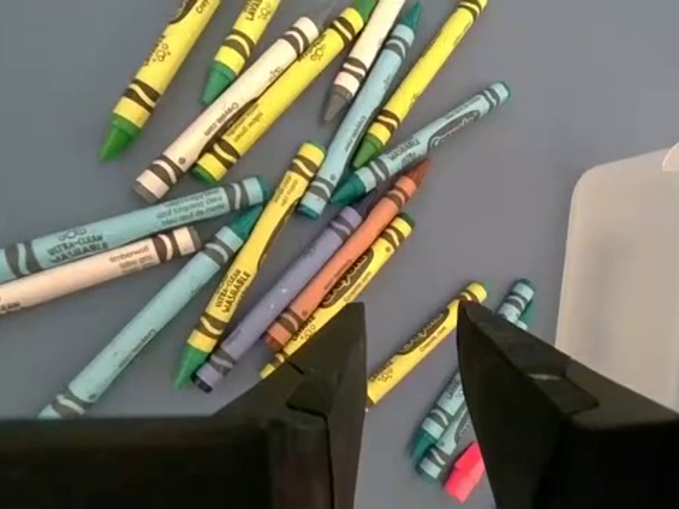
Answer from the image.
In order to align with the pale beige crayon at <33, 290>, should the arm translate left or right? Left.
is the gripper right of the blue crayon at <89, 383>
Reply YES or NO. YES.
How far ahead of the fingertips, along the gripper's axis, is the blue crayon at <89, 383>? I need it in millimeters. 15 mm.
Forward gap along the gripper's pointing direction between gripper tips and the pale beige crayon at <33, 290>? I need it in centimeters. 1.8 cm.
